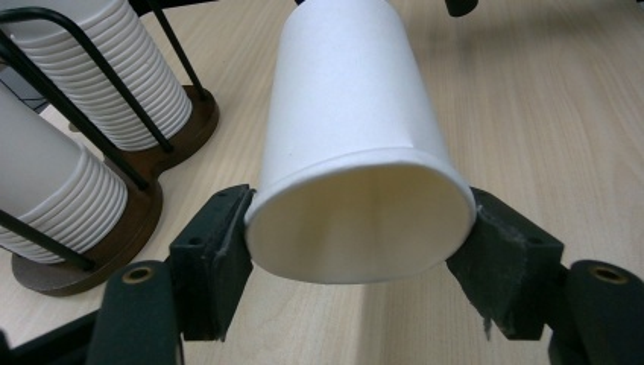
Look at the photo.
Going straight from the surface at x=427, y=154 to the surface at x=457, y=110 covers 21 centimeters.
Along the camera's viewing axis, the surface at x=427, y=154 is 6 centimeters out.
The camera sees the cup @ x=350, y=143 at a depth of 6 centimeters.
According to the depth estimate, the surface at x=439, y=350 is 15 centimeters from the camera.
